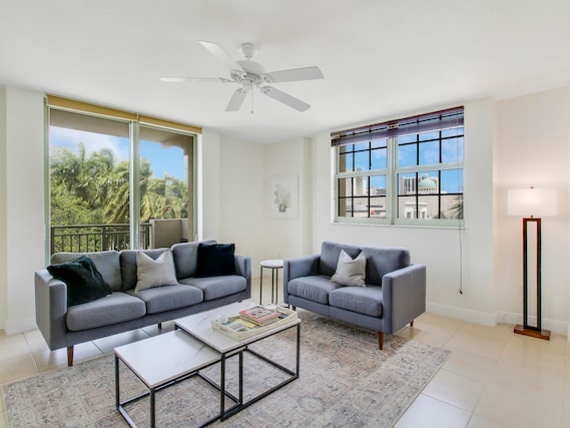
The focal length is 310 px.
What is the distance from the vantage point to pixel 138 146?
4286 mm

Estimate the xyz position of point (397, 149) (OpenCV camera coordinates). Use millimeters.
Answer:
(1558, -887, 4194)

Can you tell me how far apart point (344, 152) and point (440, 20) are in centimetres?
282

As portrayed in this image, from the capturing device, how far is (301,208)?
17.4 feet

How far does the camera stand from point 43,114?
3523 millimetres

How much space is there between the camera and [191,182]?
493 centimetres

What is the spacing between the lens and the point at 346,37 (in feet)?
7.39

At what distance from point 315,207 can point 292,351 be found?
2.87 m

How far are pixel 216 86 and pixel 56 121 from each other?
6.87 ft

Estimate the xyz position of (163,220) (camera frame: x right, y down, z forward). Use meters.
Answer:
(-1.76, 0.09, 4.60)

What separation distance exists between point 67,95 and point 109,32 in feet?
5.67

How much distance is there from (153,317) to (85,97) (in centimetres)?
256

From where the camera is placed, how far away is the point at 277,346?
2850 millimetres

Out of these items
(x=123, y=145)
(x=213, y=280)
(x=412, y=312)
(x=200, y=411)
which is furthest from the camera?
(x=123, y=145)

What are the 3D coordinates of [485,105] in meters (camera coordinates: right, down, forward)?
(2.25, -1.21, 3.35)

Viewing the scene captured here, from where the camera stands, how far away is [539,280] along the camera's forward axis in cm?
299

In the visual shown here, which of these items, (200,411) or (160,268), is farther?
(160,268)

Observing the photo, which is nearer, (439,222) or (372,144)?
(439,222)

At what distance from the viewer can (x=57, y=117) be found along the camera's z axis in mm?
3787

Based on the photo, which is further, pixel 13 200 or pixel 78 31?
pixel 13 200

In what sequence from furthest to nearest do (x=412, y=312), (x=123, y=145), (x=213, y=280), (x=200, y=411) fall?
(x=123, y=145) → (x=213, y=280) → (x=412, y=312) → (x=200, y=411)

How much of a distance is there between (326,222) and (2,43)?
398cm

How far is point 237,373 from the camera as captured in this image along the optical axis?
7.92 ft
